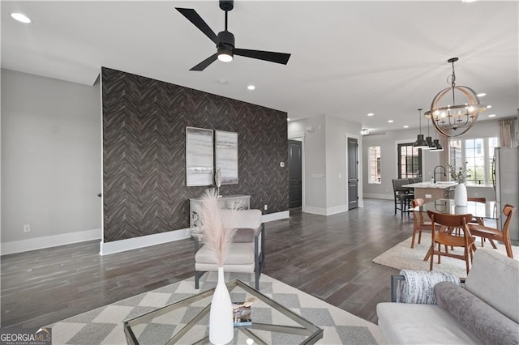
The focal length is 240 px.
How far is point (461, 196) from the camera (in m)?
3.605
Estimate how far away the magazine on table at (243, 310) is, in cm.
157.2
